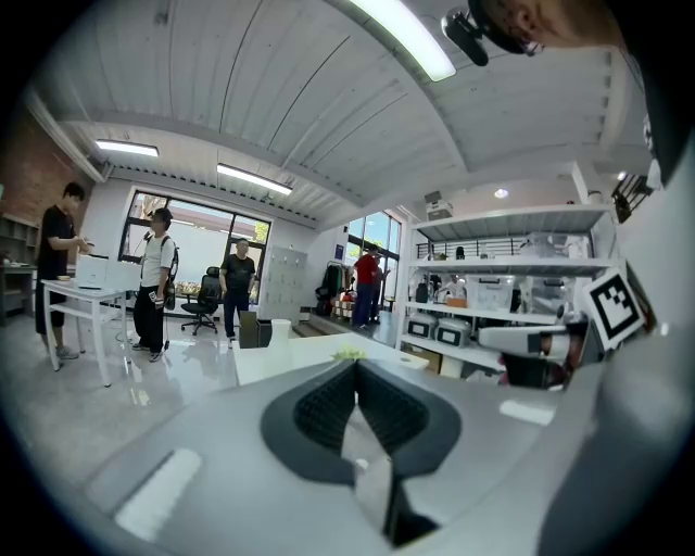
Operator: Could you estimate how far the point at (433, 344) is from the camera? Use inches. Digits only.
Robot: 53.9
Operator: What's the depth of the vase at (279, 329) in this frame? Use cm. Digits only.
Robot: 46.4
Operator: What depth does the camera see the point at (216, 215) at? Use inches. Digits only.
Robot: 122.5
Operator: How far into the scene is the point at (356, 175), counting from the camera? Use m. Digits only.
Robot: 2.381
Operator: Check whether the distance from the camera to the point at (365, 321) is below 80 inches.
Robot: no
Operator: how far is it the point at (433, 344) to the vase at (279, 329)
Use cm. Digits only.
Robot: 141.8
